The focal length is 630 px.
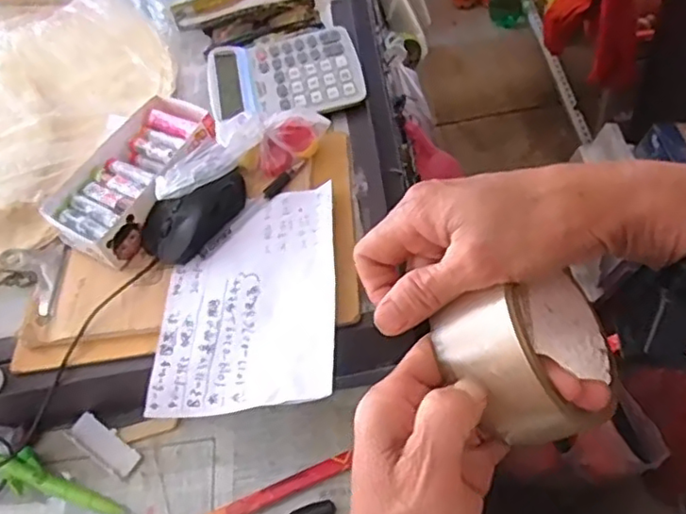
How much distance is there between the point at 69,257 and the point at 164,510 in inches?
9.85

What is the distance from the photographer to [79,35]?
0.696 metres

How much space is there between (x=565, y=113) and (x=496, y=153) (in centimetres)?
22.4

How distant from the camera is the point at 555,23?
3.929ft

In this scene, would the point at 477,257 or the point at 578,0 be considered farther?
the point at 578,0

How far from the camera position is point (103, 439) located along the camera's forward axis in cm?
57.8

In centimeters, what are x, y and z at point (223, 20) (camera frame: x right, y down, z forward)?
(-14.0, -27.8, 74.4)

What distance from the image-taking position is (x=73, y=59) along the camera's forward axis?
2.276ft

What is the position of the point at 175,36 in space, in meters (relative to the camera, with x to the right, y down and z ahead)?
(-0.193, -0.254, 0.733)

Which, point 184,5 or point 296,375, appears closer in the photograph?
point 296,375

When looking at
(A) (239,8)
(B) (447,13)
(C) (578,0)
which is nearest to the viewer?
(A) (239,8)

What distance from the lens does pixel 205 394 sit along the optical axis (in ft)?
1.615

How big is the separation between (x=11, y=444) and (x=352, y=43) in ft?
1.715

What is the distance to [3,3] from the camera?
817 millimetres

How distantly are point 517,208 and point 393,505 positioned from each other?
0.127 m

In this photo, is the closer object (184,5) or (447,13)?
(184,5)

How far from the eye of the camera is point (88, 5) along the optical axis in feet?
2.336

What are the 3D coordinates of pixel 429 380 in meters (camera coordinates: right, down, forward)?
(0.038, 0.054, 0.273)

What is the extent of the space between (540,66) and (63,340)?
5.239ft

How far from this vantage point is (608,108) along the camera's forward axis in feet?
4.750

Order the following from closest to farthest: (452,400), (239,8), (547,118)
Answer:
(452,400), (239,8), (547,118)

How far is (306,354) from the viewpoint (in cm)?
49.1

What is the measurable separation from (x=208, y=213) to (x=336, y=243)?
0.123 meters
